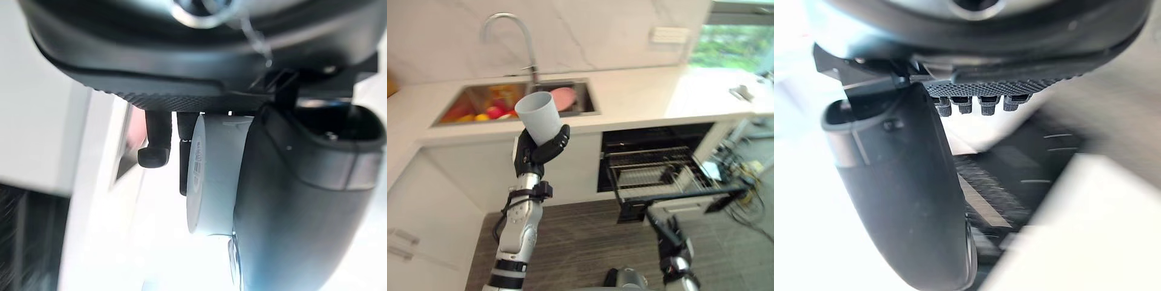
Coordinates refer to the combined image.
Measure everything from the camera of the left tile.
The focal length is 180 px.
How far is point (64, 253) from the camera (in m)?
0.379
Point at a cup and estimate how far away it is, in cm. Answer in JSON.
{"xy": [212, 175], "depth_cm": 7.6}
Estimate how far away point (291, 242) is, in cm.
5.0
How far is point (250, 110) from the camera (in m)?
0.095
